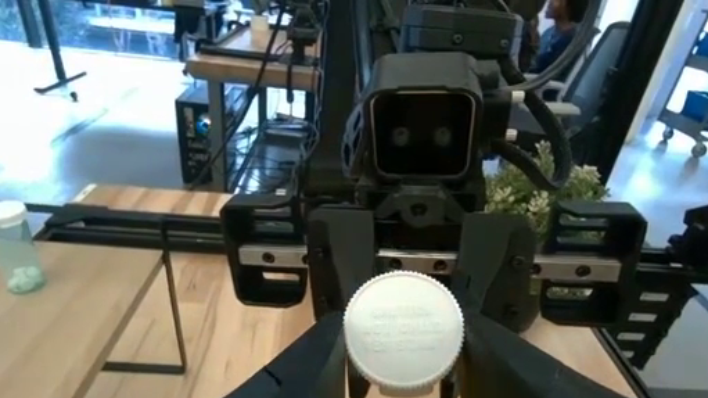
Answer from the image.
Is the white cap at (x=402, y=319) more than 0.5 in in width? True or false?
true

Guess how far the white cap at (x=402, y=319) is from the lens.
~9.8 cm

